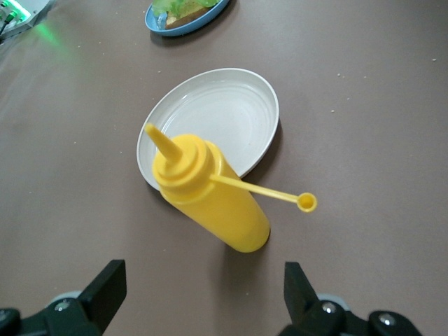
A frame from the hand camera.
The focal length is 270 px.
| offset from gripper axis to the bottle | right 0.2 cm and up 4.2 cm |
| jaw tips to the bottle forward along the gripper's axis | 0.8 cm |
